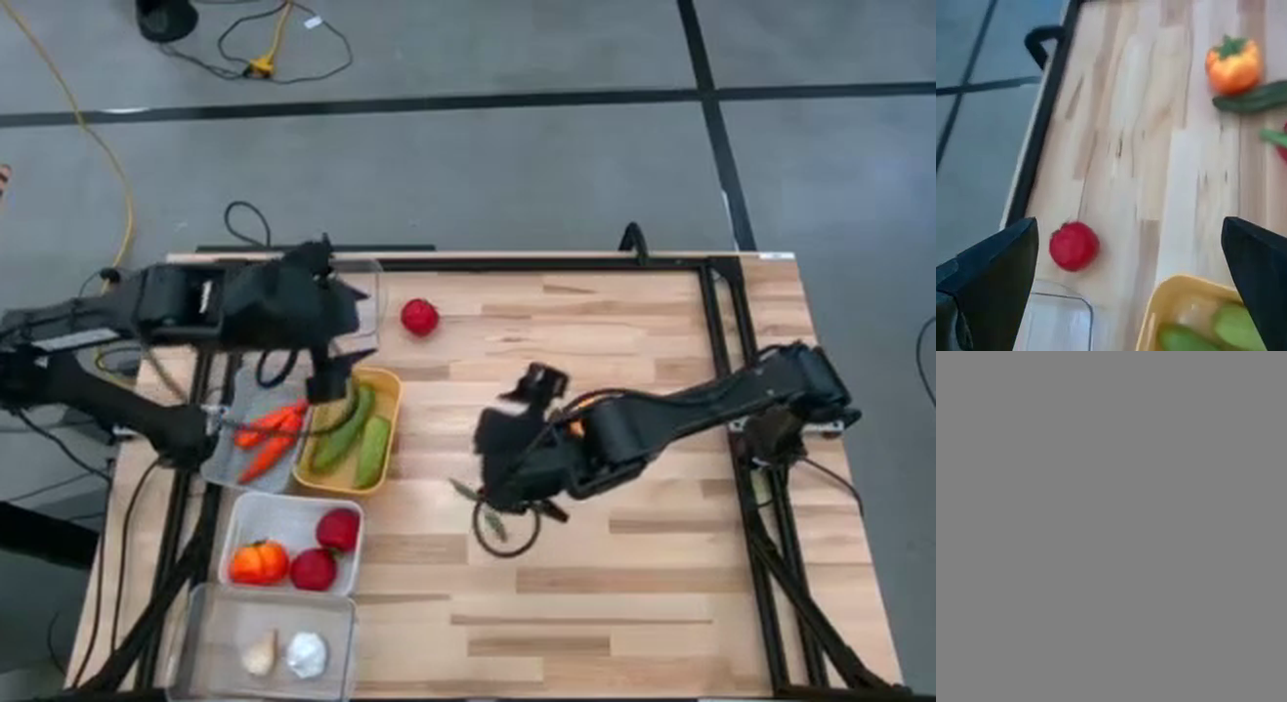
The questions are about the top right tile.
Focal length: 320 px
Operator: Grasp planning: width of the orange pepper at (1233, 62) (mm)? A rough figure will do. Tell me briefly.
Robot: The orange pepper at (1233, 62) is approximately 75 millimetres in width.
